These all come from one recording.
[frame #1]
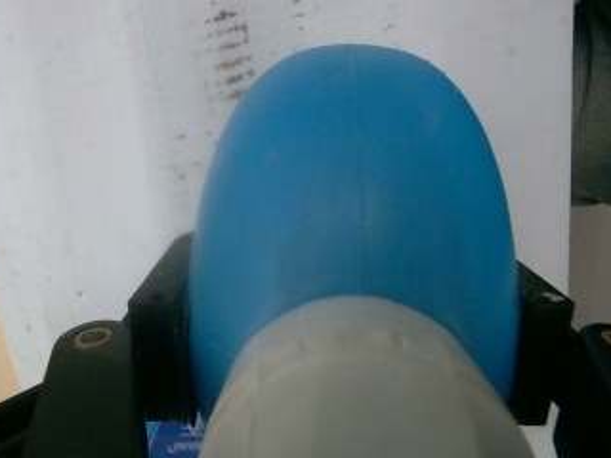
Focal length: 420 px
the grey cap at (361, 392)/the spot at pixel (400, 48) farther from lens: the spot at pixel (400, 48)
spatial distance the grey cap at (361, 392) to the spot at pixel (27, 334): 44 cm
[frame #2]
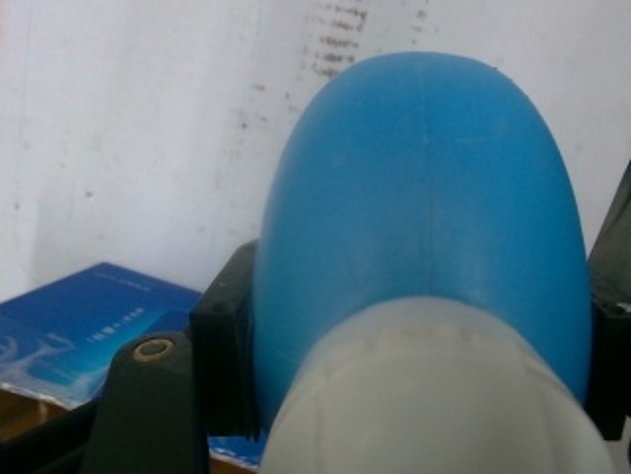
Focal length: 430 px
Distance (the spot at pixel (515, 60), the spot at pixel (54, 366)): 36 cm
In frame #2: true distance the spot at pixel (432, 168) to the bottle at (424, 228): 1 cm
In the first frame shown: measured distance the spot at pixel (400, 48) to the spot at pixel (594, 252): 91 cm
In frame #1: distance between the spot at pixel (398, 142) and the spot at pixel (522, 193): 28 cm
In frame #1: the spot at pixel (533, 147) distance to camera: 31 cm
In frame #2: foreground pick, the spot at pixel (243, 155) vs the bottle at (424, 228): the bottle at (424, 228)
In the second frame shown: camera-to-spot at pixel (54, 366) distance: 24 cm
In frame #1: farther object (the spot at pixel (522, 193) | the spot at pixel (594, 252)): the spot at pixel (594, 252)
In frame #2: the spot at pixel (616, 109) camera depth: 30 cm
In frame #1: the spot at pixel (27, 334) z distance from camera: 39 cm
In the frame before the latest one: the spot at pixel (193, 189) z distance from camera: 34 cm
